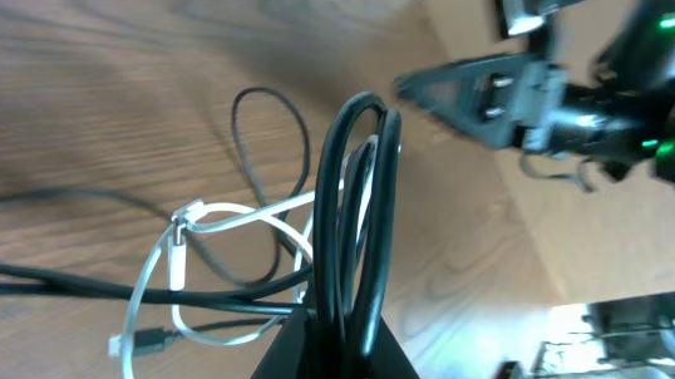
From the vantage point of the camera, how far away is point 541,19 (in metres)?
0.30

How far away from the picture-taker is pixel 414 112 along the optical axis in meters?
0.76

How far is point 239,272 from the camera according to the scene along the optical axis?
390 millimetres

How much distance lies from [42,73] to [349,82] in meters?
0.41

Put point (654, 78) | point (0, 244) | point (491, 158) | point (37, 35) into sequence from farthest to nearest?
point (491, 158) > point (37, 35) > point (654, 78) > point (0, 244)

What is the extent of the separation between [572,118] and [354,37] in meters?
0.46

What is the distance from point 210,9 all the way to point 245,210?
24.7 centimetres

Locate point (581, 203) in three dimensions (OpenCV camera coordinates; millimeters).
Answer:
(532, 32, 885)

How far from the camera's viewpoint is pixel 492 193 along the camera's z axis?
2.924ft

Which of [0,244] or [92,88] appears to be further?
[92,88]

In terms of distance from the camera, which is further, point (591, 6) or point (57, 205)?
point (591, 6)

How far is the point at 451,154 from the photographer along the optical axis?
2.649 ft

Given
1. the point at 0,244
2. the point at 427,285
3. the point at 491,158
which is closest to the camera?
the point at 0,244

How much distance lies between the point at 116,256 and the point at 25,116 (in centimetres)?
12.6

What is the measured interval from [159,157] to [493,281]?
62.8 cm

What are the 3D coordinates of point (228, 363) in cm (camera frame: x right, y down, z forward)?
(-9.5, 15.1, 35.4)

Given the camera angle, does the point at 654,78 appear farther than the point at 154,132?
No

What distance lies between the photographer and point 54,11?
346mm

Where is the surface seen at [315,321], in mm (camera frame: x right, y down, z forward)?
(-4, 27, 82)

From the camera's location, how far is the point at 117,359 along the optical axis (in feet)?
0.97

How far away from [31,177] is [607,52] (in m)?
0.44

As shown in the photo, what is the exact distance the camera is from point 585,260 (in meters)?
0.91

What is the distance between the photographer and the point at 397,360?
68 millimetres
